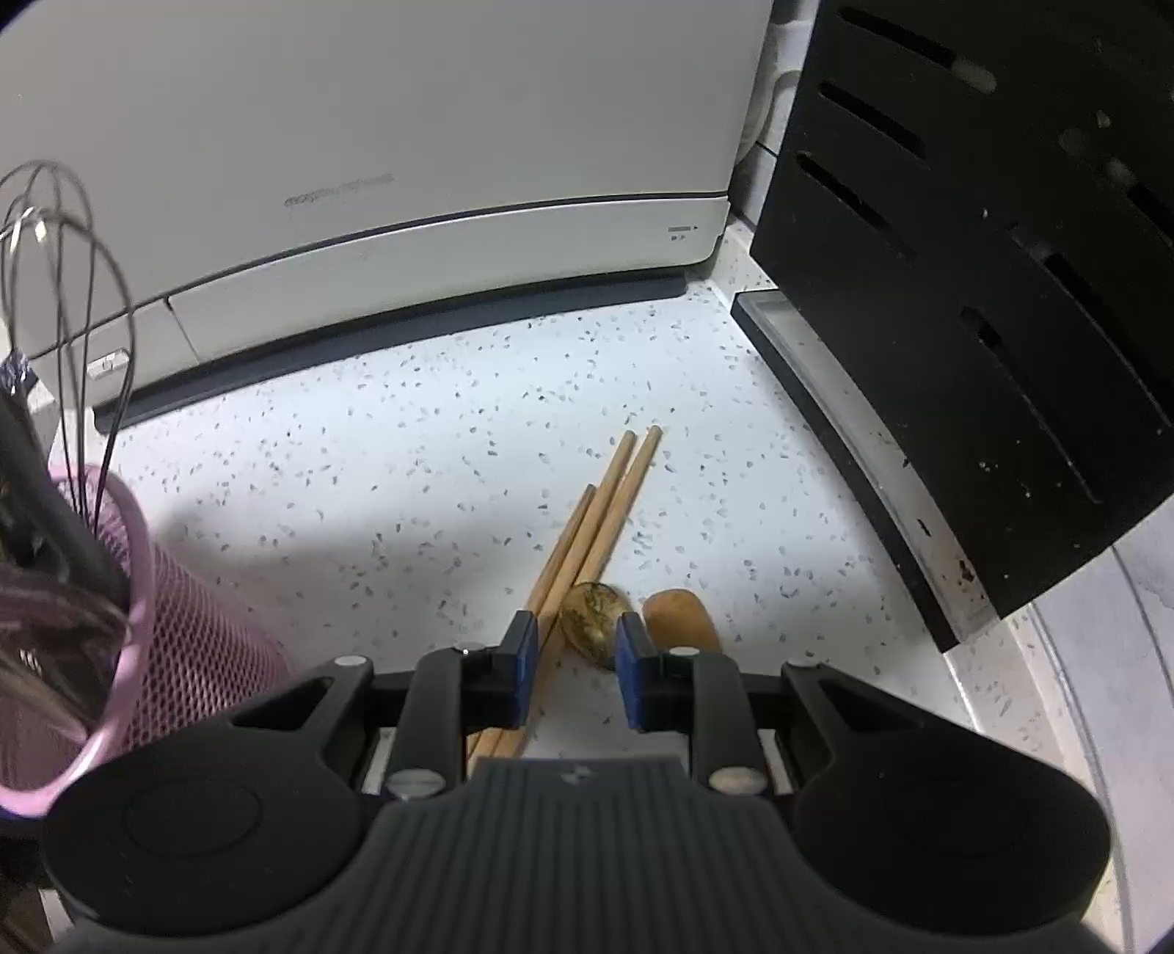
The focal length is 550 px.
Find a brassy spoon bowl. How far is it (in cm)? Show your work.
Position in the image: (595, 621)
Endpoints: (582, 656), (604, 584)
Size in pixels = √((604 - 582)² + (656 - 584)²) = 75 px
Actual size ≈ 2.6 cm
Distance = focal length × actual size / size in pixels = 550 × 2.6 / 75 = 19.1 cm
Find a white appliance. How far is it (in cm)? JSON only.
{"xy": [441, 147], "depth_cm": 18.8}
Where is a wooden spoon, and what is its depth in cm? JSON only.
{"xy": [679, 621], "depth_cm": 19.5}
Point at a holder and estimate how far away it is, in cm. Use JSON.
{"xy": [184, 646], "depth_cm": 10.5}
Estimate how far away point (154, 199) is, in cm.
14.7
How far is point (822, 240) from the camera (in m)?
0.16
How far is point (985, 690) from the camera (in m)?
0.17
